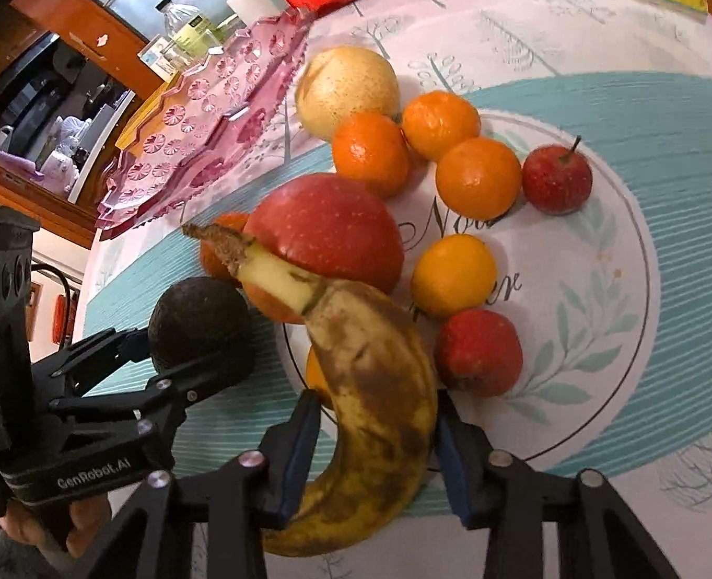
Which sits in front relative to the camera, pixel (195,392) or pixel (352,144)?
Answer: pixel (195,392)
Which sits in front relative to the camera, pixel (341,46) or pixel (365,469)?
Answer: pixel (365,469)
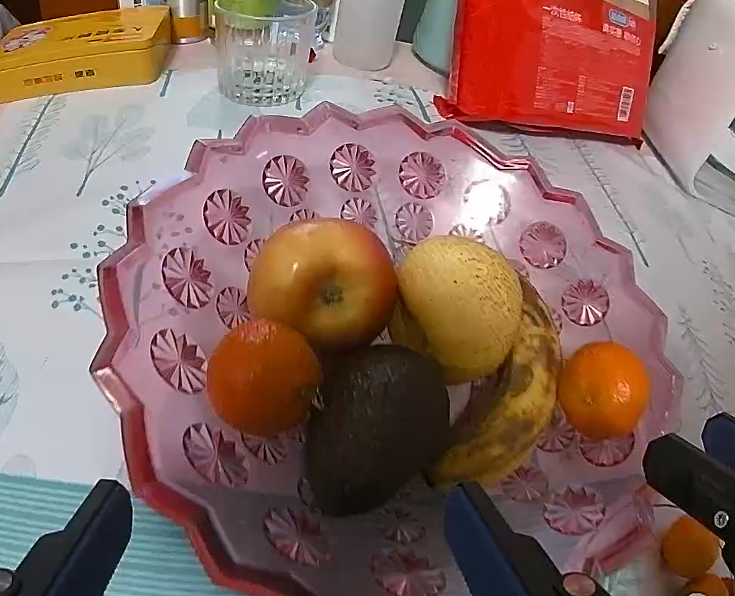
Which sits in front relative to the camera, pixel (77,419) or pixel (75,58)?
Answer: pixel (77,419)
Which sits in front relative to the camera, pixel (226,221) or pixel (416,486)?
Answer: pixel (416,486)
